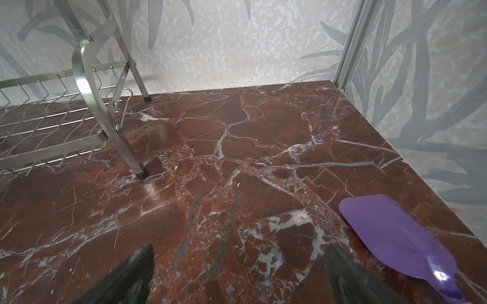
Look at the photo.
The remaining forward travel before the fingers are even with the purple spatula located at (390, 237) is 5.3 cm.
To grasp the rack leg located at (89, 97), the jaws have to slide left.
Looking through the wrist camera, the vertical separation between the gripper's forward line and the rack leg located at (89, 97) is 5.6 cm up.
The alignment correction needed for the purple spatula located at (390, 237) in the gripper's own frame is 15.3 cm to the right and 5.8 cm down.
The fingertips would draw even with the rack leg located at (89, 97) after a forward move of 12.4 cm.
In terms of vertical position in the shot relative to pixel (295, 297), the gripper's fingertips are further up.
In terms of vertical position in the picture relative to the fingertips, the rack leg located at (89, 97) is further up.
